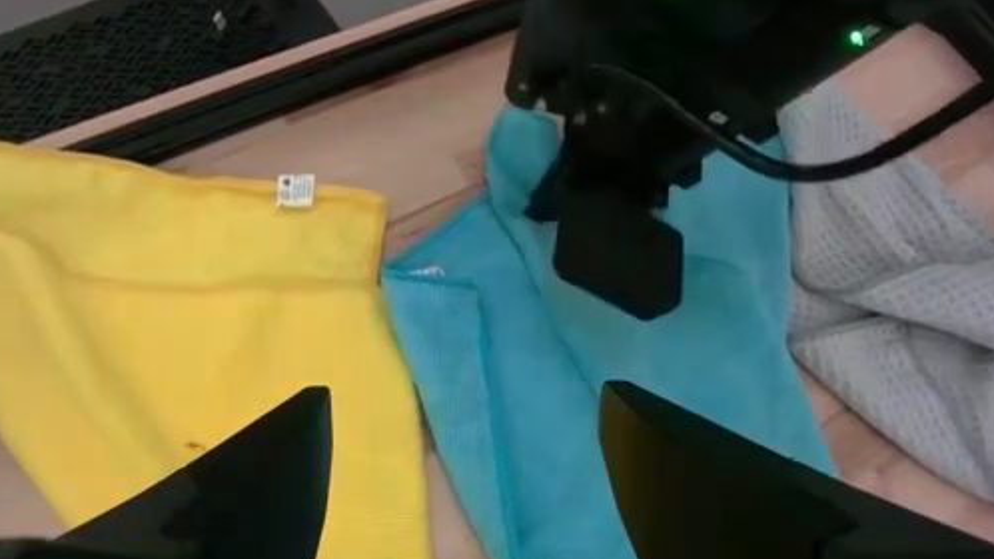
How much farther forward along the tool axis is the small white tag at (298, 184) than the fingertips? Tell me briefly. Answer: Approximately 0.285 metres.
On which side, left or right, of the fingers is the small white tag at (298, 184)? Tell me briefly. Answer: Left, judging by the image.
Do I correct left or right to get aligned with the bright blue towel at (513, 344)? Tell me briefly. Answer: Should be right.
Could you estimate how far the light grey towel at (913, 306) is from the fingertips of the gripper? Answer in a sentence. Answer: It's 0.407 metres.
